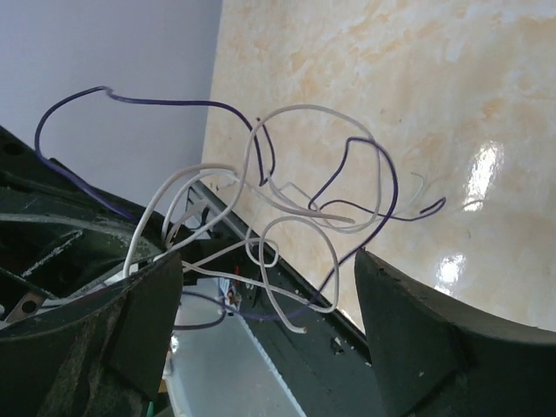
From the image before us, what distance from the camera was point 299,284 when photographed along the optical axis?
408 mm

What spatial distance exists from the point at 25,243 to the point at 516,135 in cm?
27.7

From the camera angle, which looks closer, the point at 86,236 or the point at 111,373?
the point at 111,373

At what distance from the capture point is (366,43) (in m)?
0.319

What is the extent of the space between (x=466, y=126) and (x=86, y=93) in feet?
2.177

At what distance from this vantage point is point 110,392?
0.269ft

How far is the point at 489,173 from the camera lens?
22.0cm

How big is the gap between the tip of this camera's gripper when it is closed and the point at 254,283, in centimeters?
34.2

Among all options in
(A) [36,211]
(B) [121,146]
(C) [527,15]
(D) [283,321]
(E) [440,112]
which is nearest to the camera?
(A) [36,211]

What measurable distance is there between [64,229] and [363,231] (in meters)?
0.246

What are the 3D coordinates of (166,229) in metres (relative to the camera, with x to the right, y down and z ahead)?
(-0.045, 0.007, 0.136)

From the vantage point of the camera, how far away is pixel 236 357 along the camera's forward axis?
54.8 centimetres

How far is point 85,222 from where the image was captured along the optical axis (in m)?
0.132

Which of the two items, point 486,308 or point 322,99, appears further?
point 322,99

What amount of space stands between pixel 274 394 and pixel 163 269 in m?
0.386

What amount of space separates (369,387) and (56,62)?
0.716 metres

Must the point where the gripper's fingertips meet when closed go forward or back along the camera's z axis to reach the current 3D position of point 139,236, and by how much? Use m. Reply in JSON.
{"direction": "back", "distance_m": 0.019}

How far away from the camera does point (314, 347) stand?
0.372m

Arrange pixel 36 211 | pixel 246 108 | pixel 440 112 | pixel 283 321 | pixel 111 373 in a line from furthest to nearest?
1. pixel 246 108
2. pixel 283 321
3. pixel 440 112
4. pixel 36 211
5. pixel 111 373

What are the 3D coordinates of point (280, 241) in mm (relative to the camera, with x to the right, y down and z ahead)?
(3, 39, 448)

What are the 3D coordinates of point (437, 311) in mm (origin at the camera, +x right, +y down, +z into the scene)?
(40, 25, 85)

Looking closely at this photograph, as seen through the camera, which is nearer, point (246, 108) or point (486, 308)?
point (486, 308)

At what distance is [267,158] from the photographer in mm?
482

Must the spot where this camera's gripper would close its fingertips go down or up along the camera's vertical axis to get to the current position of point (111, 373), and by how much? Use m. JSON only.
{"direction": "down", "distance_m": 0.019}

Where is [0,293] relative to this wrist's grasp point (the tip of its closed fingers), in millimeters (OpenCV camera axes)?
(-132, 20, 15)

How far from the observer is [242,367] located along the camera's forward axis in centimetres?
52.6

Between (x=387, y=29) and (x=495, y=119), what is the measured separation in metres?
0.136
